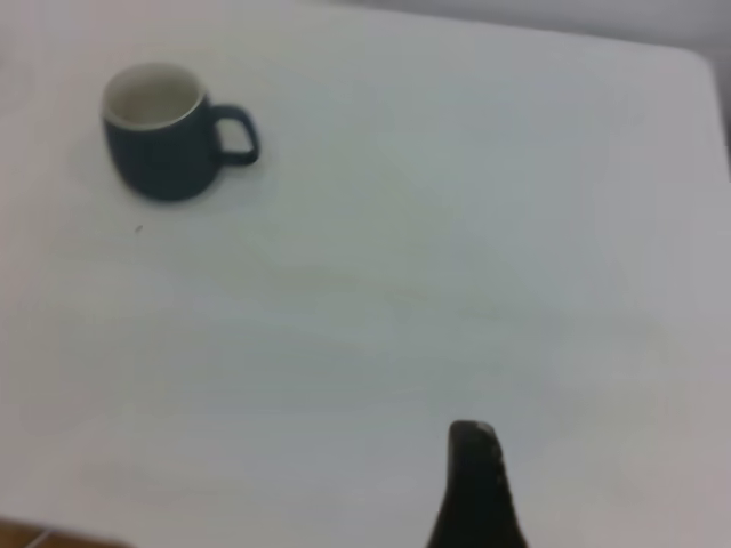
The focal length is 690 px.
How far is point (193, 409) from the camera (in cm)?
51.4
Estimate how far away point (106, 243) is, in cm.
59.2
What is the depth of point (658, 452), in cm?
50.4
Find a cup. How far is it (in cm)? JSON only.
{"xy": [161, 117], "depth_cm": 57.4}
